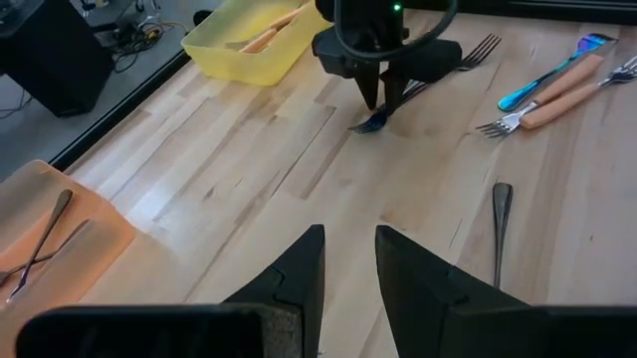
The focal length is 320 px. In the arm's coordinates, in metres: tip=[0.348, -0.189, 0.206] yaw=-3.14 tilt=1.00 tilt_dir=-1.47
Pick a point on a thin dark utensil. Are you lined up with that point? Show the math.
Thin dark utensil: pixel (374, 123)
Spot straight below the gripper: (369, 350)
Offset right in the image ≈ 0.031 m
Offset up in the image ≈ 0.276 m
Image right, in the arm's axes = (cos(yaw), sin(yaw)) = (cos(-3.14), sin(-3.14)) = (-1.000, -0.002)
Image up, in the arm's axes = (-sin(yaw), cos(yaw)) = (0.002, -1.000)
Move = offset right · image right + offset up · image up = 0.031 · (-1.000, -0.002) + 0.276 · (0.002, -1.000) = (-0.030, -0.276) m
Target = tip + move = (0.348, -0.189) + (-0.030, -0.276) = (0.318, -0.465) m
Distance to move = √((-0.030)² + (-0.276)²) = 0.278 m
Lined up (within 0.02 m)? 0.278 ≥ 0.02, so no
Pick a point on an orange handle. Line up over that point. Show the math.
Orange handle: pixel (555, 108)
Spot straight below the gripper: (369, 350)
Offset right in the image ≈ 0.245 m
Offset up in the image ≈ 0.252 m
Image right, in the arm's axes = (cos(yaw), sin(yaw)) = (cos(-3.14), sin(-3.14)) = (-1.000, -0.002)
Image up, in the arm's axes = (-sin(yaw), cos(yaw)) = (0.002, -1.000)
Move = offset right · image right + offset up · image up = 0.245 · (-1.000, -0.002) + 0.252 · (0.002, -1.000) = (-0.244, -0.252) m
Target = tip + move = (0.348, -0.189) + (-0.244, -0.252) = (0.104, -0.441) m
Distance to move = √((-0.244)² + (-0.252)²) = 0.351 m
Lined up to begin with (within 0.02 m)? 0.351 ≥ 0.02, so no
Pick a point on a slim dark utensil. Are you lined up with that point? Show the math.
Slim dark utensil: pixel (503, 189)
Spot straight below the gripper: (369, 350)
Offset right in the image ≈ 0.156 m
Offset up in the image ≈ 0.150 m
Image right, in the arm's axes = (cos(yaw), sin(yaw)) = (cos(-3.14), sin(-3.14)) = (-1.000, -0.002)
Image up, in the arm's axes = (-sin(yaw), cos(yaw)) = (0.002, -1.000)
Move = offset right · image right + offset up · image up = 0.156 · (-1.000, -0.002) + 0.150 · (0.002, -1.000) = (-0.156, -0.150) m
Target = tip + move = (0.348, -0.189) + (-0.156, -0.150) = (0.192, -0.339) m
Distance to move = √((-0.156)² + (-0.150)²) = 0.216 m
Lined up (within 0.02 m)? 0.216 ≥ 0.02, so no
